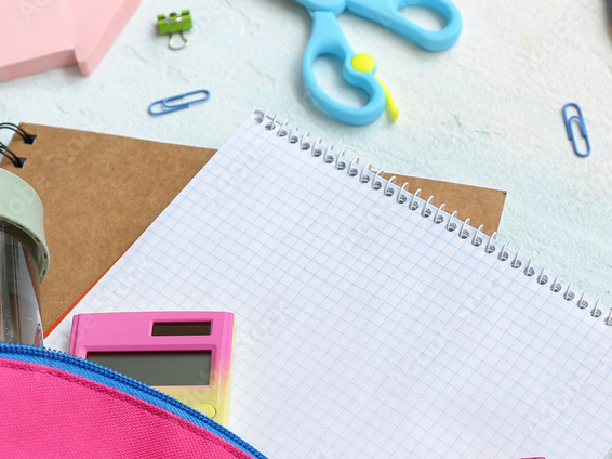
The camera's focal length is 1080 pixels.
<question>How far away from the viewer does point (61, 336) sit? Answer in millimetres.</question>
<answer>348 mm</answer>
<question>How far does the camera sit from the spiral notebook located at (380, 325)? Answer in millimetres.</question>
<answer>348 mm</answer>
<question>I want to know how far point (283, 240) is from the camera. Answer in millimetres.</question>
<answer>361 mm</answer>
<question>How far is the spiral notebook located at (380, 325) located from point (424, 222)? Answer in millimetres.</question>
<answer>41 mm</answer>
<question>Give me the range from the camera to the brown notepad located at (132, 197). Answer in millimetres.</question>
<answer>376 mm</answer>
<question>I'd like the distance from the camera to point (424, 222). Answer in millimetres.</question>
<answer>363 mm</answer>
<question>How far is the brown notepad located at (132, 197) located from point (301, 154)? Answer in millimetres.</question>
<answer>61 mm</answer>
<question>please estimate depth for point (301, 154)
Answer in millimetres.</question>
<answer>375 mm</answer>
